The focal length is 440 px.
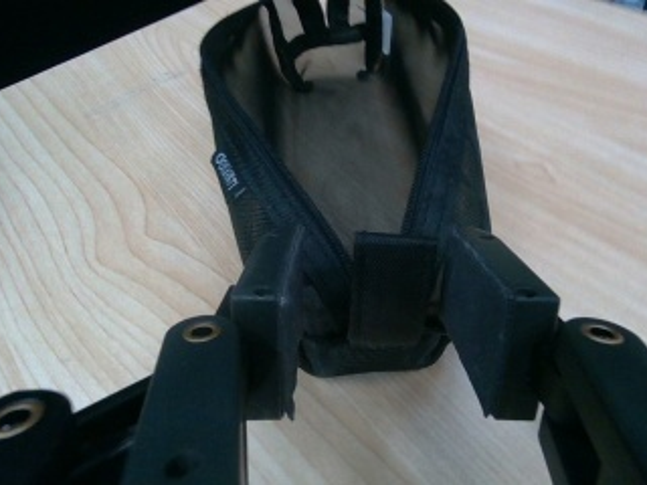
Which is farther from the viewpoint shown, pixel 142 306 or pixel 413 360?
pixel 142 306

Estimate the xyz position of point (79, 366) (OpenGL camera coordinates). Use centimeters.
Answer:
(-9.7, -5.0, -17.7)

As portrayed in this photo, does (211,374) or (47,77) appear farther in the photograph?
(47,77)

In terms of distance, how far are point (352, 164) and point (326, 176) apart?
1.6cm

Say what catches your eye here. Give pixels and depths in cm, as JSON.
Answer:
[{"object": "open black pouch", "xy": [348, 152], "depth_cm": 23.7}]

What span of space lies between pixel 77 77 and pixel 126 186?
13.4cm

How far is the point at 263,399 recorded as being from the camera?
7.7 centimetres

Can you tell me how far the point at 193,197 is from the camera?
9.07 inches

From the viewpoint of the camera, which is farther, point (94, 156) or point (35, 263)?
point (94, 156)

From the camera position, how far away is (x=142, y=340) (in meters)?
0.181

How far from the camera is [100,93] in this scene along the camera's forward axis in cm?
29.9

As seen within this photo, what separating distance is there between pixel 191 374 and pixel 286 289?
0.022 metres

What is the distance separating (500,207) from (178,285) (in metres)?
0.154

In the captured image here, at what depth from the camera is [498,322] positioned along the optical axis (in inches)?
2.93

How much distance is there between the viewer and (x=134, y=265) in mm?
206

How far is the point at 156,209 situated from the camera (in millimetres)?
227

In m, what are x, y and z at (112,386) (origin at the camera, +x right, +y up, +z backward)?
(-0.081, -0.056, -0.170)

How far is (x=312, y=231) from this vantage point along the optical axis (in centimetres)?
10.7
